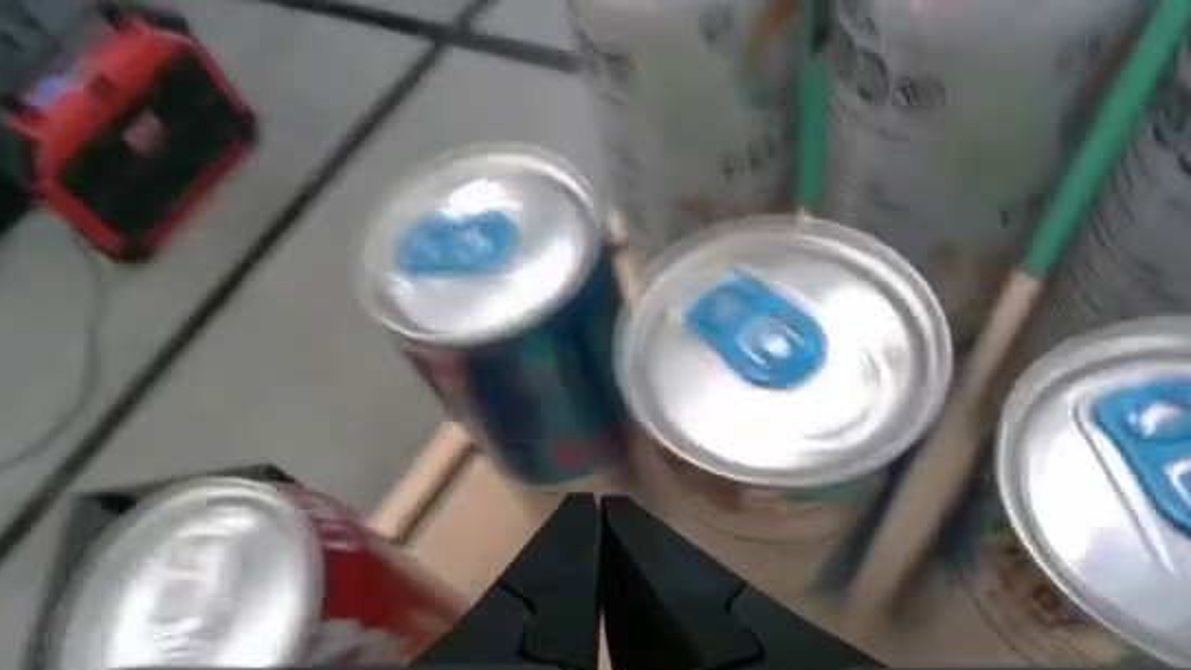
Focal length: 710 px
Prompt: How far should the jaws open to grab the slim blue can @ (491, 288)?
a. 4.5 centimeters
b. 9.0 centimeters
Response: a

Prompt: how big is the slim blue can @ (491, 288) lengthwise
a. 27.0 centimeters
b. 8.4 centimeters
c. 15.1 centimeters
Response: b

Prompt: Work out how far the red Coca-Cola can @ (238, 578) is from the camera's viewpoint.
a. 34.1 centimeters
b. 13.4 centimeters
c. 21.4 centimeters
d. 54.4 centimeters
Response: b

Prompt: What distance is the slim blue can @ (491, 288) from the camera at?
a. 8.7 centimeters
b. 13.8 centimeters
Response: b

